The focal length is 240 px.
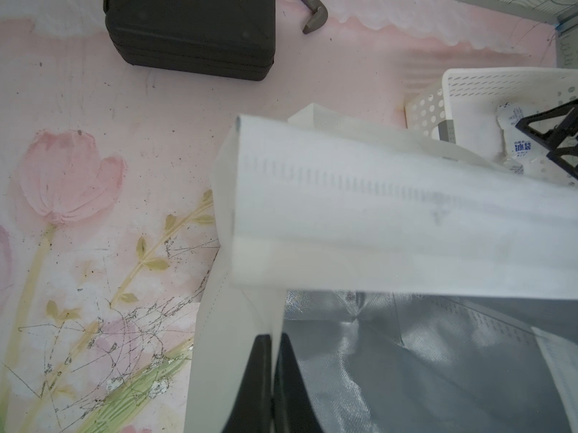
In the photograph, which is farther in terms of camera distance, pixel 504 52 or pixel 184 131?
pixel 504 52

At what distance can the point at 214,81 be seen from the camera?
0.327 meters

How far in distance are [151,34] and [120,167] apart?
14.8 centimetres

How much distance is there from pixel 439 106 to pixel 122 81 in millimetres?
425

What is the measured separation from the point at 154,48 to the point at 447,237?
334mm

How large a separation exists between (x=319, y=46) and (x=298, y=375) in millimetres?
424

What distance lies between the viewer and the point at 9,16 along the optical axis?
0.837 feet

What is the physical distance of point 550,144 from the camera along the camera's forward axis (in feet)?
1.175

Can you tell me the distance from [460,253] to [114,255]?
0.341 m

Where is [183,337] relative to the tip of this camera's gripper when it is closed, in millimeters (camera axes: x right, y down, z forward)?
(-130, 98, 212)

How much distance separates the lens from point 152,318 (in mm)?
296

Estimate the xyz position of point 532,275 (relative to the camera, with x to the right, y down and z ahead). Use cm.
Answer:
(7.1, 1.6, 7.8)

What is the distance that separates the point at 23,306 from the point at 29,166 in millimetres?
152

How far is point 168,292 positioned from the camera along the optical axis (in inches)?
11.92

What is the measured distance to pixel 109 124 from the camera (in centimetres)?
28.6

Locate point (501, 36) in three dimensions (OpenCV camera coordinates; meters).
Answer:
(0.408, -0.326, 0.497)

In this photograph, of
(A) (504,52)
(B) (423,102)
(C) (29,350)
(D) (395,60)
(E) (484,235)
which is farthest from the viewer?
(A) (504,52)

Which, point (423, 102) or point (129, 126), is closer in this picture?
point (129, 126)

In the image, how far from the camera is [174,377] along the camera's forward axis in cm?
30.3

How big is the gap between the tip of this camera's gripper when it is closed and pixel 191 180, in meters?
0.268

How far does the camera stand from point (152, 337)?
0.296m

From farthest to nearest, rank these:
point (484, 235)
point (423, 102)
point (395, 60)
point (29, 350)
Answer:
point (395, 60), point (423, 102), point (29, 350), point (484, 235)

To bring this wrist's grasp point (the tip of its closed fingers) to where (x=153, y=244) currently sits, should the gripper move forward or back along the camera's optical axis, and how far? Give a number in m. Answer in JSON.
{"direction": "forward", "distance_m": 0.203}

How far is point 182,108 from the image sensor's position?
313mm

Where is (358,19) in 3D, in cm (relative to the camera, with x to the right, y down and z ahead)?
(11.1, -30.1, 40.0)

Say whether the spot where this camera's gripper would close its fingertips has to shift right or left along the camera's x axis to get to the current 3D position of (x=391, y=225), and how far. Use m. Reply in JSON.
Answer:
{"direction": "right", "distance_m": 0.036}
